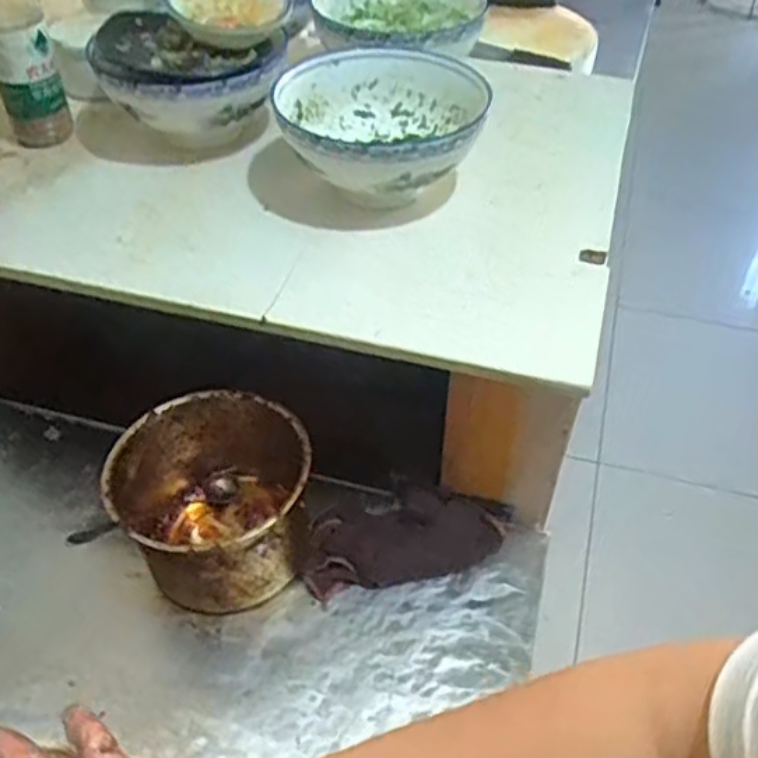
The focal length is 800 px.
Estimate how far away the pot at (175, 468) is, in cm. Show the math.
Edges: (206, 389), (206, 614)
Real size ≈ 20.8 cm
Size in pixels = 614 − 389 = 225 px
Depth = focal length × real size ÷ size in pixels = 800 × 20.8 ÷ 225 = 74.0 cm
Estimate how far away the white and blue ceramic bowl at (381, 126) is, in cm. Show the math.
Edges: (269, 99), (493, 99)
Real size ≈ 21.6 cm
Size in pixels = 493 − 269 = 224 px
Depth = focal length × real size ÷ size in pixels = 800 × 21.6 ÷ 224 = 77.1 cm
